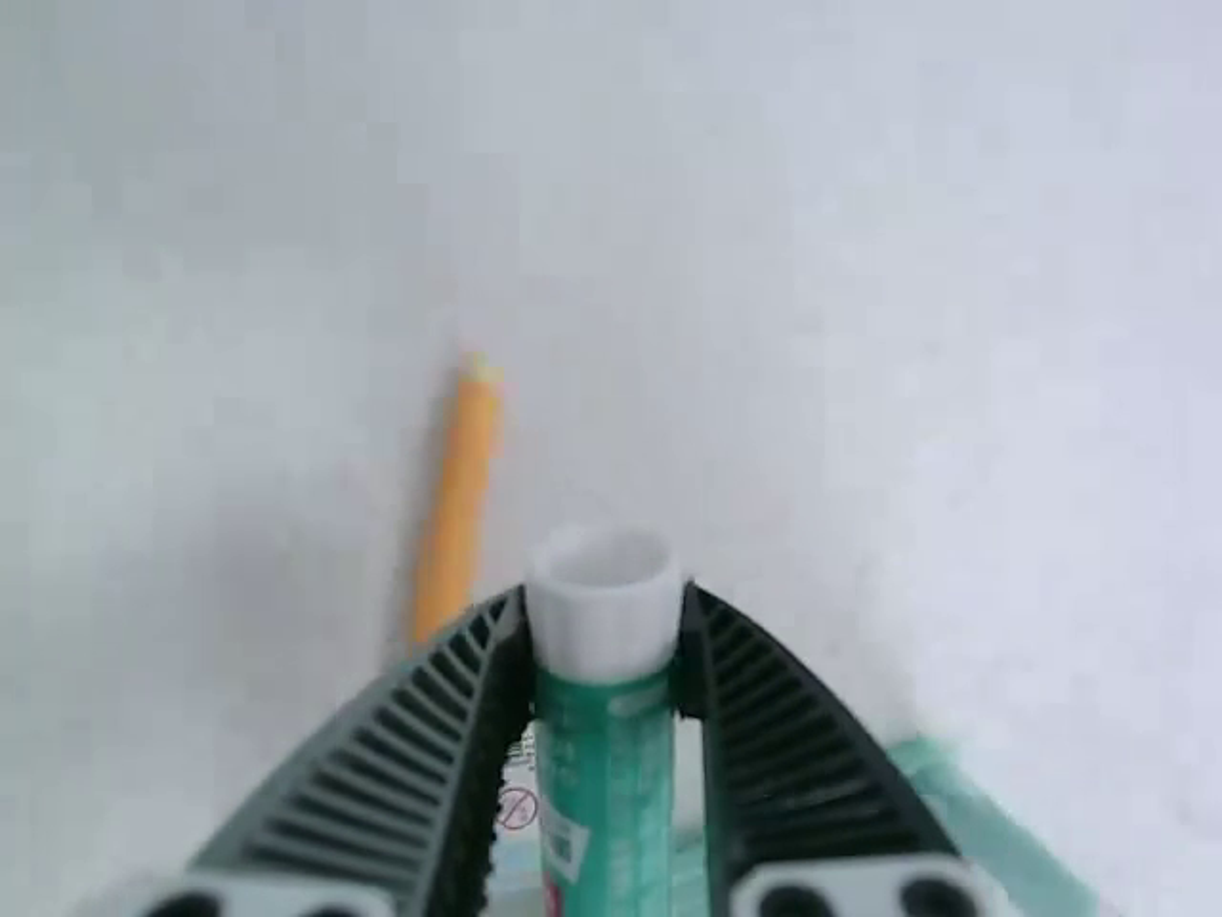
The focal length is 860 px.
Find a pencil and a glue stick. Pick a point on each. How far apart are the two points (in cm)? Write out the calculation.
Pencil: pixel (455, 499), depth: about 18.9 cm
Glue stick: pixel (604, 736), depth: about 11.9 cm
Difference in the image plane: about 4.3 cm
Depth difference = 18.9 - 11.9 = 7.0 cm
Distance = sqrt(difference in the image plane^2 + depth difference^2) = sqrt(4.3^2 + 7.0^2) = 8.2 cm
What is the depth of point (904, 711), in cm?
22.1
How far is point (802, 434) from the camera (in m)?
0.197
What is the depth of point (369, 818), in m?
0.089
